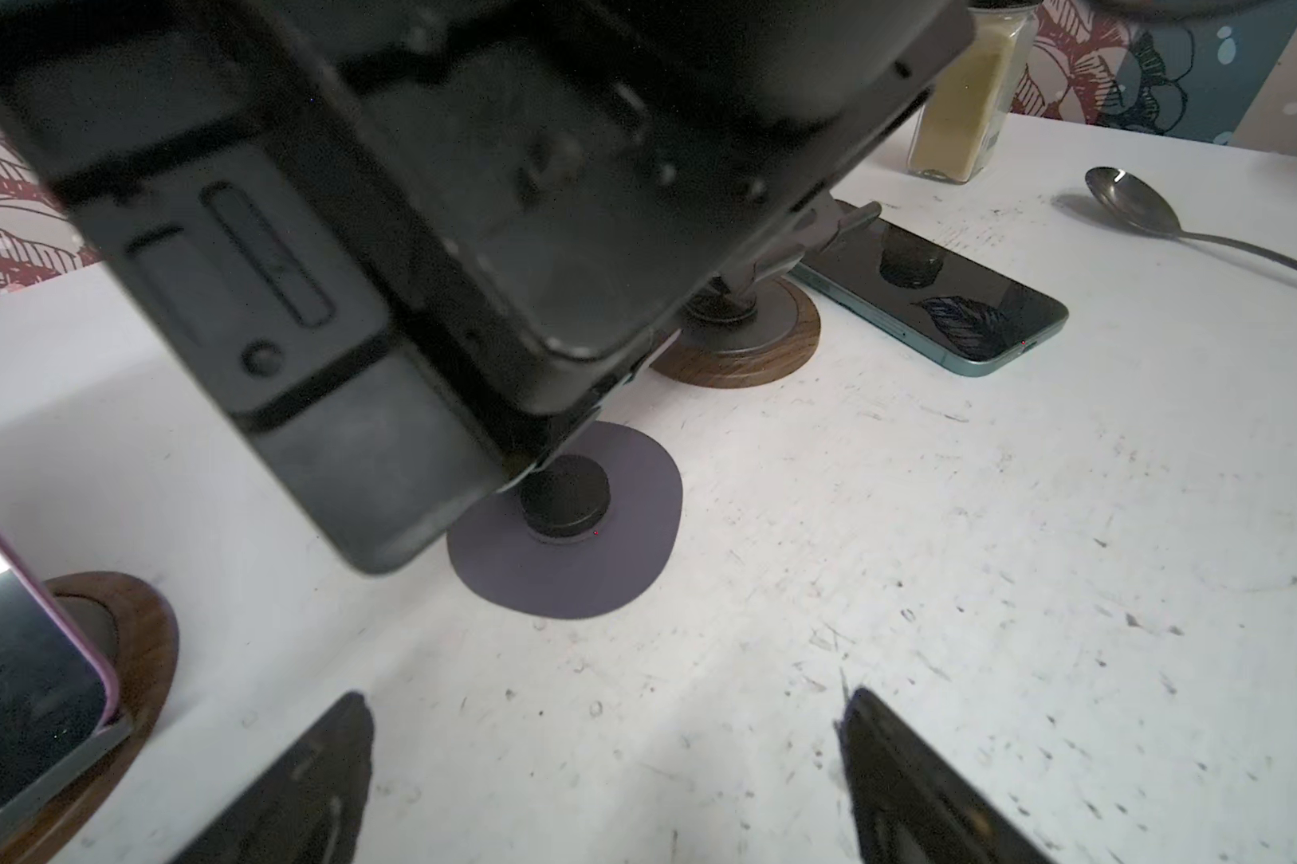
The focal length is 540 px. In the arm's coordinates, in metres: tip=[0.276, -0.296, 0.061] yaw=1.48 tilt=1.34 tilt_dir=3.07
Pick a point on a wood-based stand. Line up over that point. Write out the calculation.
Wood-based stand: at (129, 650)
Where the gripper would land: (617, 811)
Gap right in the picture ≈ -0.144 m
Gap up in the picture ≈ 0.037 m
Picture right, in the arm's axes = (cos(yaw), sin(yaw)) = (cos(1.48), sin(1.48)) = (0.091, 0.996)
Picture up, in the arm's axes = (-sin(yaw), cos(yaw)) = (-0.996, 0.091)
Move = gap right × picture right + gap up × picture up = -0.144 × (0.091, 0.996) + 0.037 × (-0.996, 0.091) = (-0.050, -0.140) m
Goal = tip + move = (0.276, -0.296) + (-0.050, -0.140) = (0.226, -0.436) m
Length of the move = √((-0.050)² + (-0.140)²) = 0.149 m
Lined up to begin with (within 0.02 m)? 0.149 ≥ 0.02, so no
